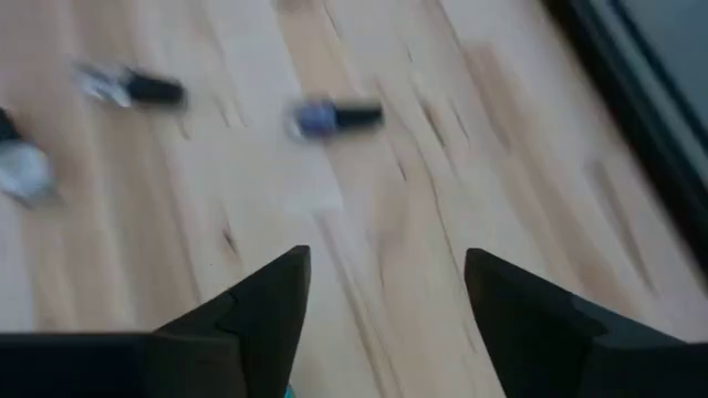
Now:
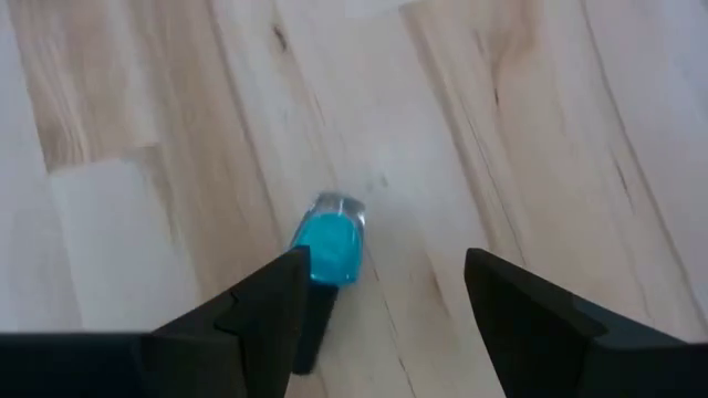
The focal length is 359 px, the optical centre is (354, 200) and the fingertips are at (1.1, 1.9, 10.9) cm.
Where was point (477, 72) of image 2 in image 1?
[367, 260]
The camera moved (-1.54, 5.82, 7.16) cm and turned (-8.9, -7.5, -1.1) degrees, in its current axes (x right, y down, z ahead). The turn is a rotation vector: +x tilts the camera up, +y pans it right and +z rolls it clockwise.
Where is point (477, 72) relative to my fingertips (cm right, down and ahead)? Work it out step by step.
Match in image 1: (367, 260)
Lens distortion: small
Without the rotation = (367, 260) rotated by (8.9, 7.5, 1.1) degrees = (414, 205)
Shift in y = 205 - 72 = 133 px
Pixels from centre = 205 - 200 = 5 px
Depth = (focal length * move down - pixels from centre * move ahead) / shift = (359 * 5.82 - 5 * 7.16) / 133 = (2089.38 - 35.8) / 133 = 2053.58 / 133 = 15.4 cm
Right of the camera = (x - centre x) * depth / focal length = (477 - 354) * 15.4 / 359 = 5.3 cm
Down from the camera = (y - centre y) * depth / focal length = (72 - 200) * 15.4 / 359 = -5.5 cm
Offset = (right, down, depth) - fingertips = (5.3, -5.5, 15.4) - (1.1, 1.9, 10.9) = (4.2, -7.4, 4.5) cm
Is that point where the fingertips would close? no
